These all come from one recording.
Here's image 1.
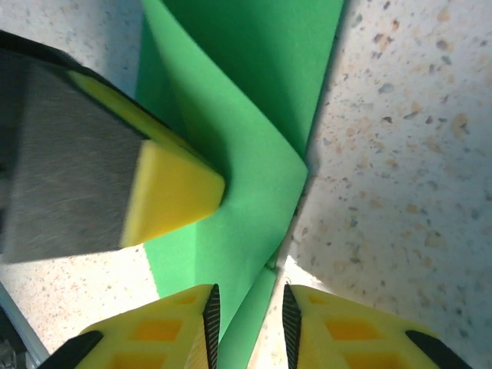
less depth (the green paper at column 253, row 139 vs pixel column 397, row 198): Pixel column 397, row 198.
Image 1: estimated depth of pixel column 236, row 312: 0.121 m.
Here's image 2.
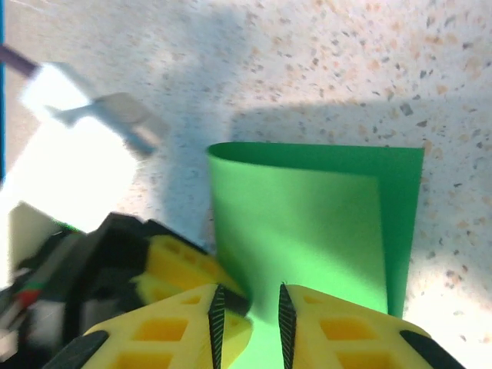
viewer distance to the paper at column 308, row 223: 0.125 m.
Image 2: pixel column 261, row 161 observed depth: 0.151 m.
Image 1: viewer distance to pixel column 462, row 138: 0.072 m.
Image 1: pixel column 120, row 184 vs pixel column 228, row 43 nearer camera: Pixel column 120, row 184.
